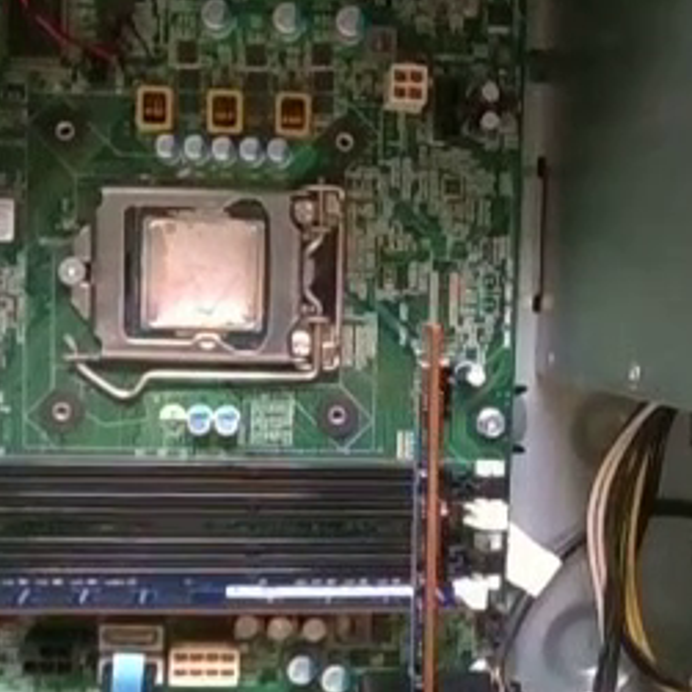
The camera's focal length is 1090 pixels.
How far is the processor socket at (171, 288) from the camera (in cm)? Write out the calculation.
Actual size ≈ 7.3 cm
Opposite edges: (70, 290), (343, 286)
Size in pixels = √((343 − 70)² + (290 − 286)²) = 273 px
Distance from the camera = focal length × actual size / size in pixels = 1090 × 7.3 / 273 = 29.1 cm
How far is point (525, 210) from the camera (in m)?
0.314
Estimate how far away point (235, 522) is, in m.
0.297
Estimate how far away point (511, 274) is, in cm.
30.7
